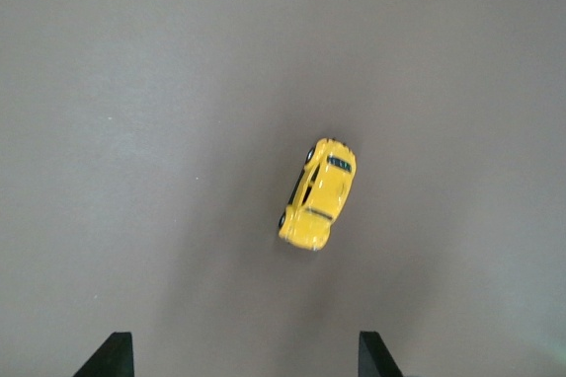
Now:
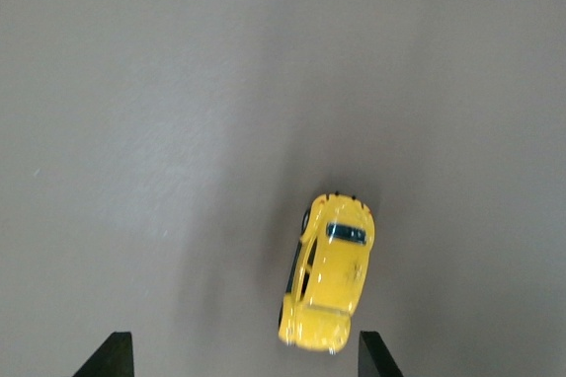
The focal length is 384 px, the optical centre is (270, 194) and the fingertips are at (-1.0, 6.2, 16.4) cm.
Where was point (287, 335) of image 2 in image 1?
[286, 233]
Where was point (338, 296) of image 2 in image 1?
[329, 203]
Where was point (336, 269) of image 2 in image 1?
[331, 184]
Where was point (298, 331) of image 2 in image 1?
[294, 231]
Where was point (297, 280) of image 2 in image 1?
[299, 194]
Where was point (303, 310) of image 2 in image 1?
[302, 213]
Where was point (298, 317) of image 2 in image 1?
[297, 219]
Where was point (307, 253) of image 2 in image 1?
[311, 174]
